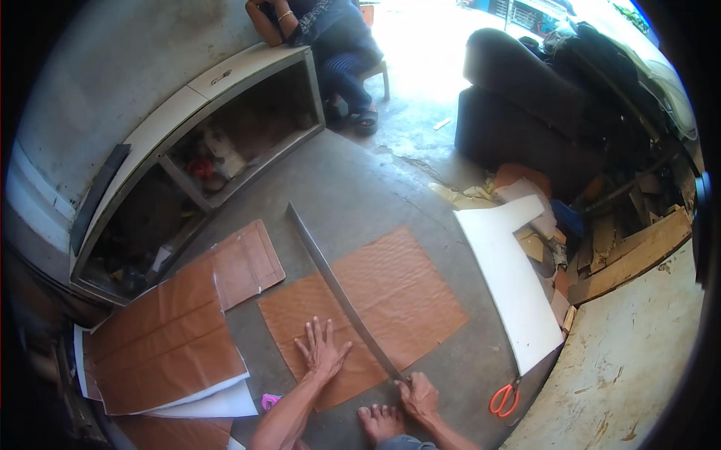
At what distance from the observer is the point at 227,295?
61.0cm

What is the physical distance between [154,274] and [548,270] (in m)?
1.49

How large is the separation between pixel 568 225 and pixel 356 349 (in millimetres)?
998

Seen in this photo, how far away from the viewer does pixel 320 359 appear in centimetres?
49.5

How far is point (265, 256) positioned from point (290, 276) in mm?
109

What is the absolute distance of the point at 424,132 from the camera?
112.6 centimetres

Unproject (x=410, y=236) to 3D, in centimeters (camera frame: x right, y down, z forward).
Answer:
(16.1, 1.9, 69.9)

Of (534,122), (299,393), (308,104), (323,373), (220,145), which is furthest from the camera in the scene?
(308,104)

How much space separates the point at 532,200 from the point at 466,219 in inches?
14.32

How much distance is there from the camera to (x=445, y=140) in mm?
1104

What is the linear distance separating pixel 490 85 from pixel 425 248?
0.65m

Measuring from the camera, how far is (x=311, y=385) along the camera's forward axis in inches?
15.87

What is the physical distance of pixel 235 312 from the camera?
605 millimetres

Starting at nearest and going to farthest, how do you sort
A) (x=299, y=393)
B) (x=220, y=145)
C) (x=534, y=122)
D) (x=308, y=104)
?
(x=299, y=393) → (x=534, y=122) → (x=220, y=145) → (x=308, y=104)

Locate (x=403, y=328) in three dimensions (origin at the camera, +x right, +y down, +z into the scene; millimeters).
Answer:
(123, 265, 574)

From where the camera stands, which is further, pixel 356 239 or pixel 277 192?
pixel 277 192

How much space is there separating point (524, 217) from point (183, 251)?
4.301ft

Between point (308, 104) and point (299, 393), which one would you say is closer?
point (299, 393)

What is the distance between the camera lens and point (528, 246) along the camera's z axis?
672 millimetres

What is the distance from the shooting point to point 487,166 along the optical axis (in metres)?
0.93

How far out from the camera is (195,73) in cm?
60.9

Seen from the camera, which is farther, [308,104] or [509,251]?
[308,104]

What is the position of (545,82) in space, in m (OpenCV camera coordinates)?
(0.613, -0.485, 0.439)
